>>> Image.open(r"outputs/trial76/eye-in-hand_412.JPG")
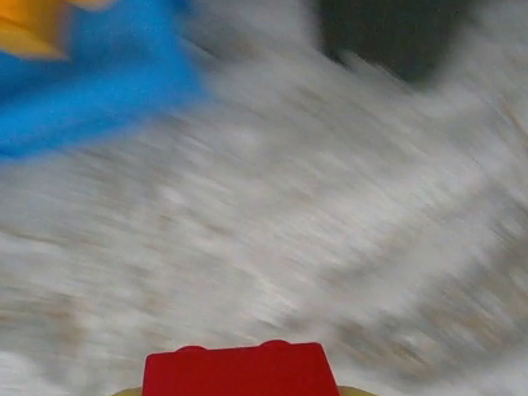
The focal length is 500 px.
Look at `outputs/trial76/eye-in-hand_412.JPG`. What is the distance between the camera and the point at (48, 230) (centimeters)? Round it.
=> Approximately 28 centimetres
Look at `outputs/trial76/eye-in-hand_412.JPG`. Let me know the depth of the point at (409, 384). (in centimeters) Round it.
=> Approximately 24 centimetres
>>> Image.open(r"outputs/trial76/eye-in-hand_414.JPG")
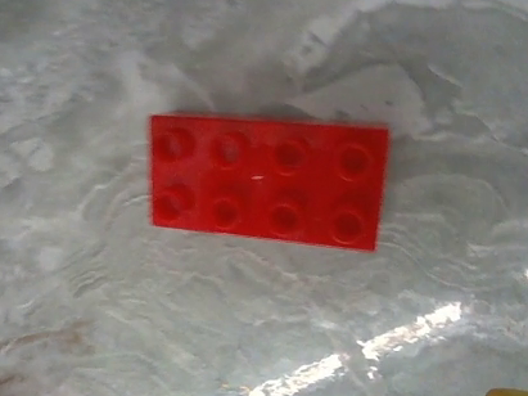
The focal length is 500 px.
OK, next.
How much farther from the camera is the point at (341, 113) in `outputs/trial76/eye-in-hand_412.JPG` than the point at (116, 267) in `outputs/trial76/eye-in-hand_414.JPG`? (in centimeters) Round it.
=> 9 centimetres
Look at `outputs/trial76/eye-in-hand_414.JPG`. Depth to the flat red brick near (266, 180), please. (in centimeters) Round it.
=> Approximately 13 centimetres
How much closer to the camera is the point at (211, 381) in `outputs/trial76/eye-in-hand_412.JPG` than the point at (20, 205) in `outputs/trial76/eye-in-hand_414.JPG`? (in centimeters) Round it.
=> 10 centimetres
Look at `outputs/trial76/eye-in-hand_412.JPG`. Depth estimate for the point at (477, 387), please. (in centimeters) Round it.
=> Approximately 24 centimetres
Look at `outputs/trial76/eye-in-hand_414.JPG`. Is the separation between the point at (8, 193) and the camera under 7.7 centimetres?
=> No
